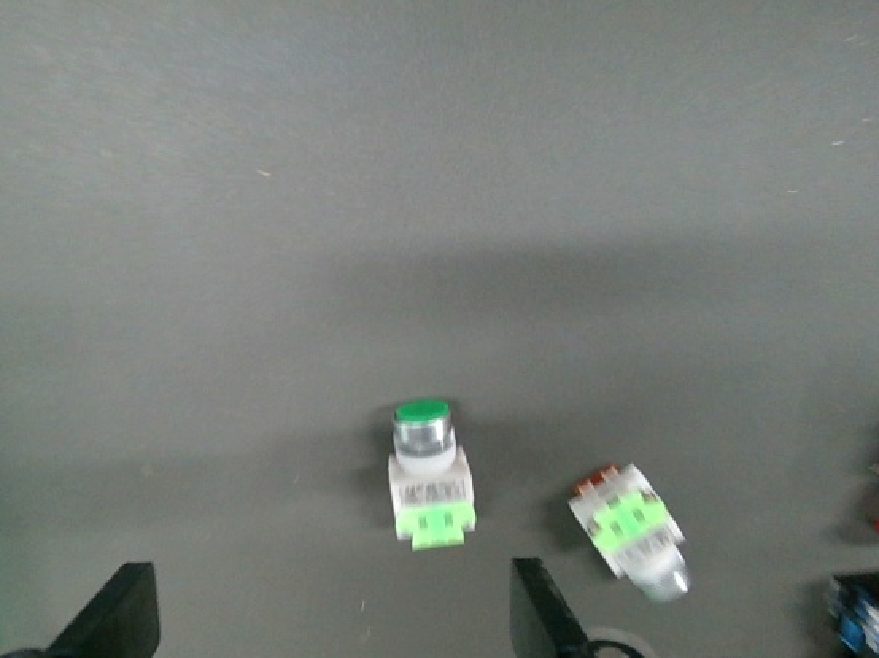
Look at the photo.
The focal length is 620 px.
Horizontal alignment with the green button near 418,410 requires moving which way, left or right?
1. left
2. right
2
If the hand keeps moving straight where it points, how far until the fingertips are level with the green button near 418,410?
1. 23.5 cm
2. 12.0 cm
2
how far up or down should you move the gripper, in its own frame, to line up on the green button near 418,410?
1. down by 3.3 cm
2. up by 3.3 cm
2
